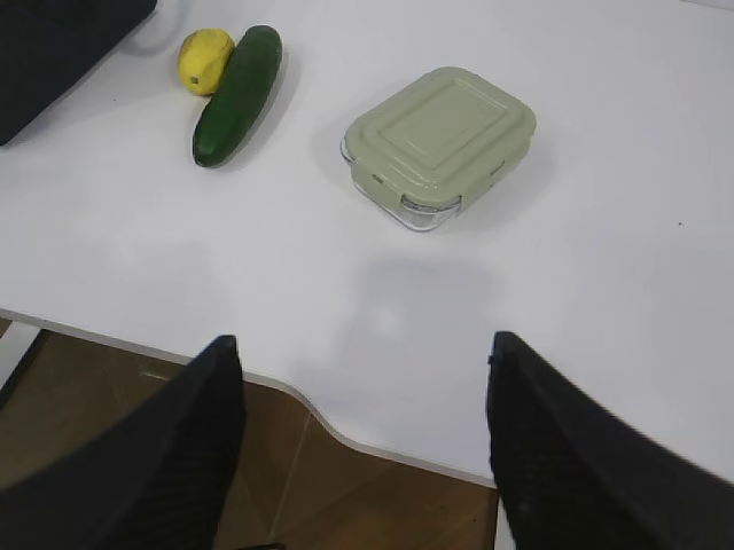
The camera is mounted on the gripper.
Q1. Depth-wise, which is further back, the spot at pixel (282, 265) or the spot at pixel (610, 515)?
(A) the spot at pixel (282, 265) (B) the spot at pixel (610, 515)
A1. (A) the spot at pixel (282, 265)

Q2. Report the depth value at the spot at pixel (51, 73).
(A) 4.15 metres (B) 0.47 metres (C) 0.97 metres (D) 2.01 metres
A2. (B) 0.47 metres

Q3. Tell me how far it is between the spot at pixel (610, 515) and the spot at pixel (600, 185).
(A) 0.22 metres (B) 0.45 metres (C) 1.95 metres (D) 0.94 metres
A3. (B) 0.45 metres

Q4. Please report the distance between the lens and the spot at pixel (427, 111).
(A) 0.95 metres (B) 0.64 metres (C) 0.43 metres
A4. (C) 0.43 metres

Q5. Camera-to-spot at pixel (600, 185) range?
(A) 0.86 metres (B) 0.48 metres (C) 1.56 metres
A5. (B) 0.48 metres

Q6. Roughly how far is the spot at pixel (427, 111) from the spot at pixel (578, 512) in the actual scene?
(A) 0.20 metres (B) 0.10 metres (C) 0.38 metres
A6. (C) 0.38 metres

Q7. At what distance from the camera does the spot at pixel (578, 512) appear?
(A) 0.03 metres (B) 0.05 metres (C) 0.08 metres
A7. (C) 0.08 metres

